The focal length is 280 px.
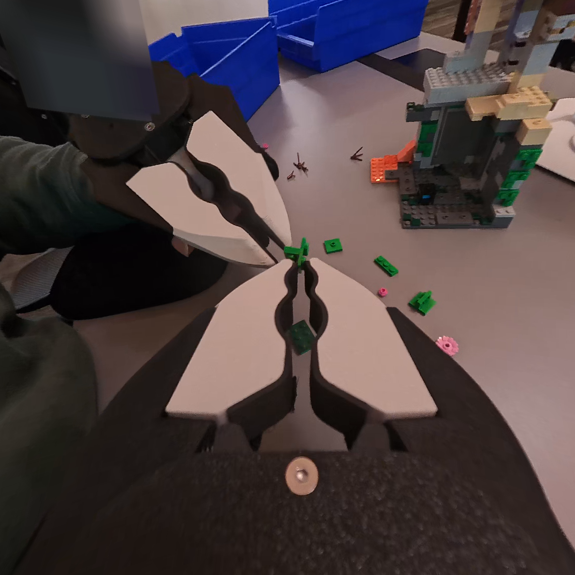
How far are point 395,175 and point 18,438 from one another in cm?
39.1

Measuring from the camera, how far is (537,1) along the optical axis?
207 millimetres

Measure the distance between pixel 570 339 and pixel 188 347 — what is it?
0.848 feet

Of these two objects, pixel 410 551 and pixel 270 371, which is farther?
pixel 270 371

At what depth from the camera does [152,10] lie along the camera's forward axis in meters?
1.049

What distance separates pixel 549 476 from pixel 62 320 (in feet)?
1.329

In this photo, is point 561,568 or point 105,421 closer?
point 561,568

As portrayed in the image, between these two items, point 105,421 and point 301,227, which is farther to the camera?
point 301,227

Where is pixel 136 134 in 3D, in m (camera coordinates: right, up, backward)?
(-0.083, 0.086, -0.158)

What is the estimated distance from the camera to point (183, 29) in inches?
21.72

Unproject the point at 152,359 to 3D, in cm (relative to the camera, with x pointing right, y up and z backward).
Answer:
(-3.7, -2.0, -7.9)

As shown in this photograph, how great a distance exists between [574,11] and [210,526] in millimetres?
323

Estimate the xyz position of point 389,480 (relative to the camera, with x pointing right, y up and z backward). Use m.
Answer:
(0.018, -0.034, -0.049)

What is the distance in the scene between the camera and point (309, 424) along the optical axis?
19.4 cm

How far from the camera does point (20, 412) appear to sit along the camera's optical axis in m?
0.185

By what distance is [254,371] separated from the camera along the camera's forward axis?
0.243 feet

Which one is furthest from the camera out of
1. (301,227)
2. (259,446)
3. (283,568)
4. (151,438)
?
(301,227)

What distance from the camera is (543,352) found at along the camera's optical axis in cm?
19.0

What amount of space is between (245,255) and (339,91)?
51.2cm

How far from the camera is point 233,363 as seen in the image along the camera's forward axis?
0.252 ft

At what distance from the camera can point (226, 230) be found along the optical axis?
14.4 cm

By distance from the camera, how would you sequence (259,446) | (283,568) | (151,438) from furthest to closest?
(259,446) → (151,438) → (283,568)

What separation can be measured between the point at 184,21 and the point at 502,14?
3575 mm
